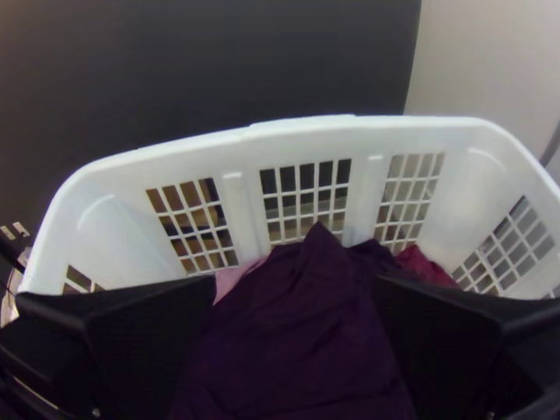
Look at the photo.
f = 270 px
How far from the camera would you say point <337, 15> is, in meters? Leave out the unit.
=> 0.572
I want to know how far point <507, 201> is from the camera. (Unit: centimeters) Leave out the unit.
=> 24.9
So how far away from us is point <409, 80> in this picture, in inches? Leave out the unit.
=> 30.2
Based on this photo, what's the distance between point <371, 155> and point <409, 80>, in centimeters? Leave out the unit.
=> 72.1
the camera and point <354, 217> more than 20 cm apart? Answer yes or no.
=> yes
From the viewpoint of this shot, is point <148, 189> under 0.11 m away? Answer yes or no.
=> no
